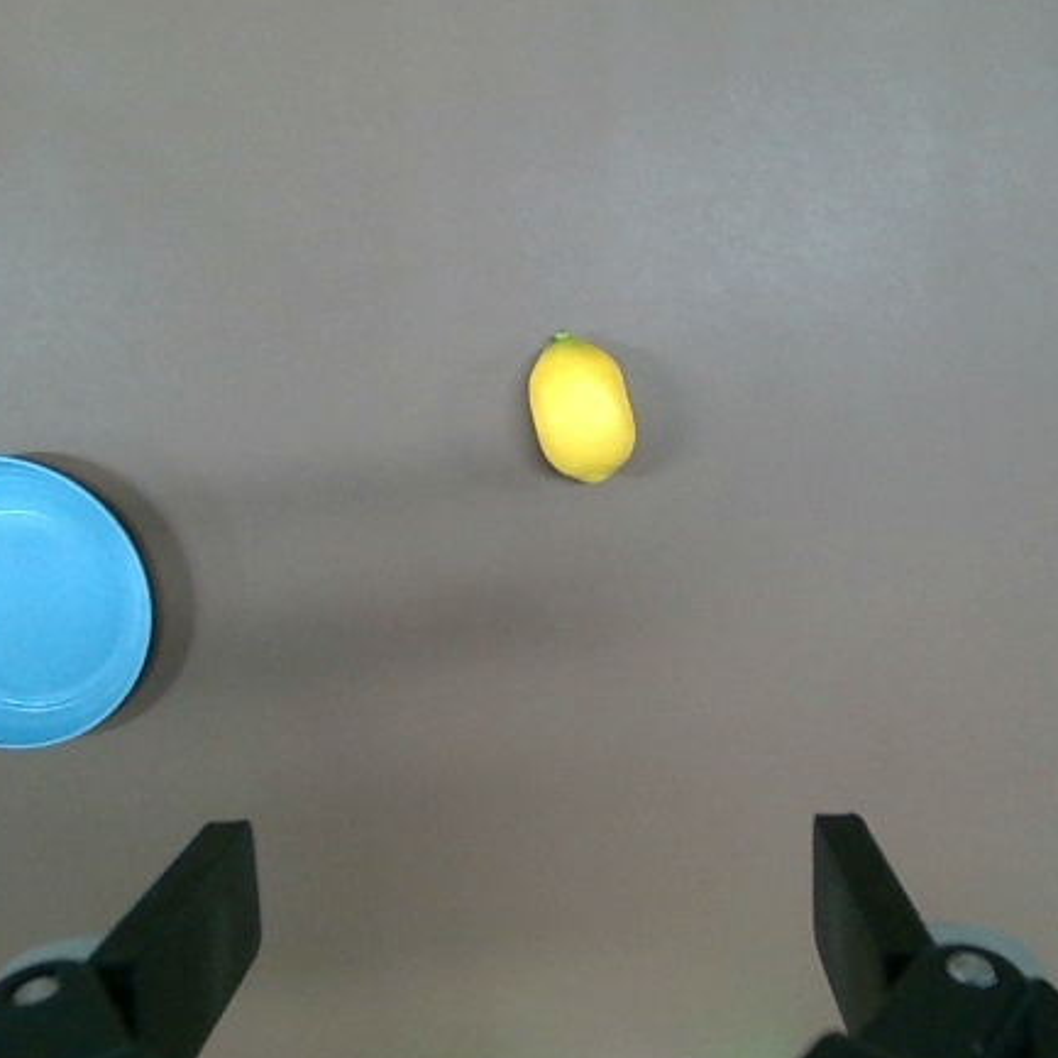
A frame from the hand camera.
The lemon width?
Around 5.7 cm

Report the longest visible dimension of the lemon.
Around 9.2 cm

